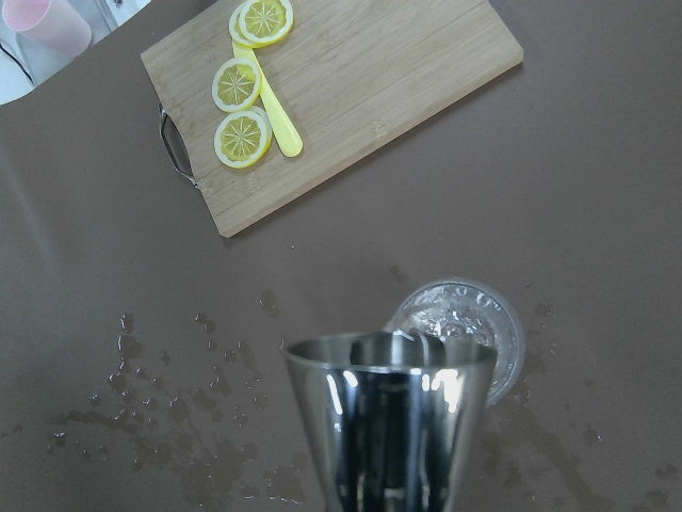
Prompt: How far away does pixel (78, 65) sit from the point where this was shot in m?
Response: 0.596 m

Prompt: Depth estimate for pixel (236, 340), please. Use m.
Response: 0.487 m

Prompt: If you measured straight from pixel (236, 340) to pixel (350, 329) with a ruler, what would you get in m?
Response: 0.116 m

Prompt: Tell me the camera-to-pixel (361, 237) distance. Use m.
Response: 0.468 m

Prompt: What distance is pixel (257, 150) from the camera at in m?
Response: 0.484 m

